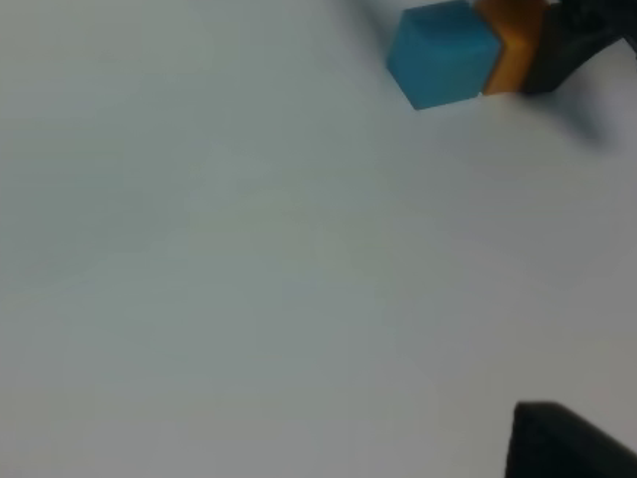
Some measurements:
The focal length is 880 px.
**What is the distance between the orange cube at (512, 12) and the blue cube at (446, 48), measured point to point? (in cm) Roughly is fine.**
4

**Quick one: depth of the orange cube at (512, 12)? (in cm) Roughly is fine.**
45

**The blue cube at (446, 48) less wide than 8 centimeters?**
yes

